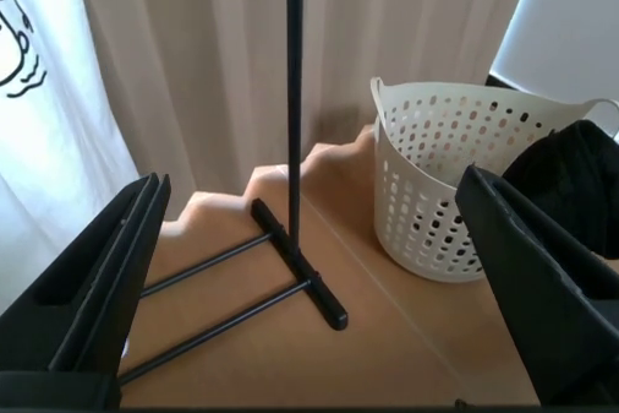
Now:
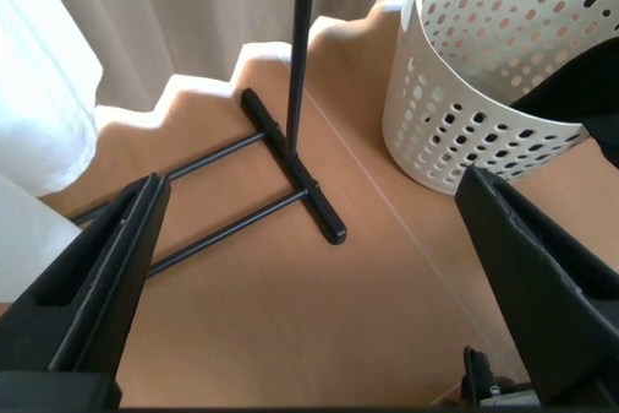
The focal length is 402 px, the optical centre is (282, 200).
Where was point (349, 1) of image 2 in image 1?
[339, 129]
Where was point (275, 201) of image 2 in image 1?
[281, 291]
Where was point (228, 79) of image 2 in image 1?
[241, 193]
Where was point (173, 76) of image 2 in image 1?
[195, 193]
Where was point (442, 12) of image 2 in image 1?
[412, 132]
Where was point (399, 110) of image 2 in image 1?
[384, 207]
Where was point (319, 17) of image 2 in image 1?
[317, 144]
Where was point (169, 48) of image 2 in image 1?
[193, 170]
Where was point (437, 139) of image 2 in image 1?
[416, 226]
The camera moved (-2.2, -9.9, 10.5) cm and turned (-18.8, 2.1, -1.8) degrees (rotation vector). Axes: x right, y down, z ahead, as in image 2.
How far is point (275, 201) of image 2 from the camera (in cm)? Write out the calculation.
Match in image 1: (281, 291)
Lens distortion: small
Without the rotation = (281, 291) rotated by (18.8, -2.1, 1.8) degrees = (266, 157)
Disparity in y = 157 − 201 = -44 px
Pixels from centre = 157 − 200 = -43 px
Depth = (focal length × move down − pixels from centre × move ahead) ÷ disparity = (402 × (-9.9) − (-43) × 10.5) ÷ (-44) = (-3979.8 − (-451.5)) ÷ (-44) = -3528.3 ÷ (-44) = 80.2 cm
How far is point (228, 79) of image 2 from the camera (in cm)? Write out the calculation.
Match in image 1: (241, 193)
Lens distortion: small
Without the rotation = (241, 193) rotated by (18.8, -2.1, 1.8) degrees = (225, 53)
Disparity in y = 53 − 79 = -26 px
Pixels from centre = 53 − 200 = -147 px
Depth = (focal length × move down − pixels from centre × move ahead) ÷ disparity = (402 × (-9.9) − (-147) × 10.5) ÷ (-26) = (-3979.8 − (-1543.5)) ÷ (-26) = -2436.3 ÷ (-26) = 93.7 cm
